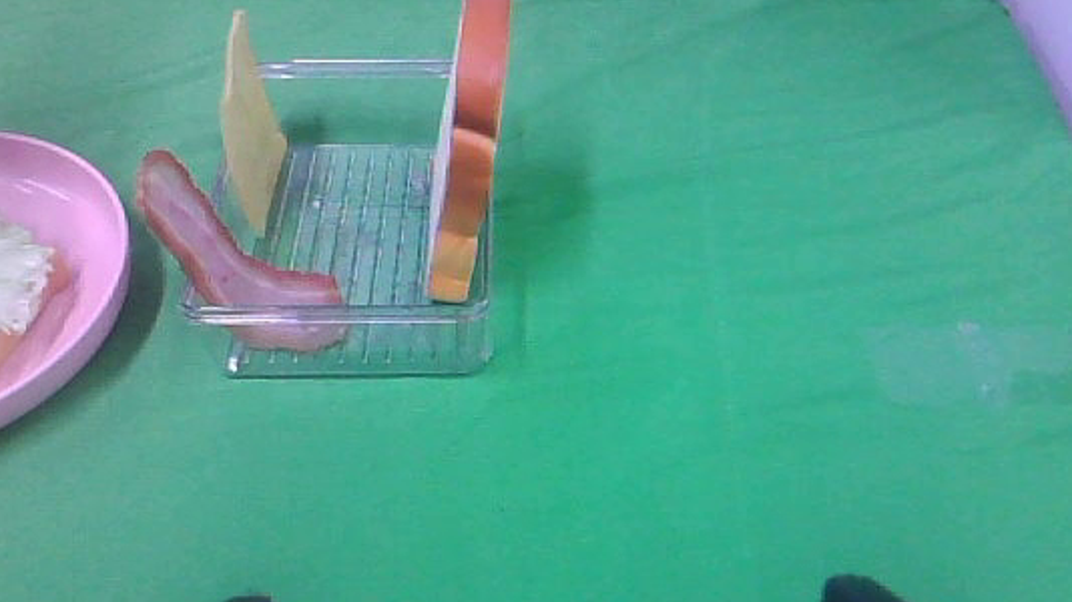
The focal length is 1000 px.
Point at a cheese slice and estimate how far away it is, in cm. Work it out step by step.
Location: (253, 141)
Endpoints: (231, 24), (268, 213)
Apparent size = sqrt((268 - 231)^2 + (213 - 24)^2) = 193 px
Actual size ≈ 9.3 cm
Distance from the camera = focal length * actual size / apparent size = 1000 * 9.3 / 193 = 48.2 cm
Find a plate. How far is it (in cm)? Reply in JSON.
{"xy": [45, 189], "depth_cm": 52.6}
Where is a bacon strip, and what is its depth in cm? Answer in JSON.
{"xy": [227, 275], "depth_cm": 44.7}
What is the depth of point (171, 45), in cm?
63.7
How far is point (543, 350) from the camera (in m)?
0.476
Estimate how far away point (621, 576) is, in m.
0.398
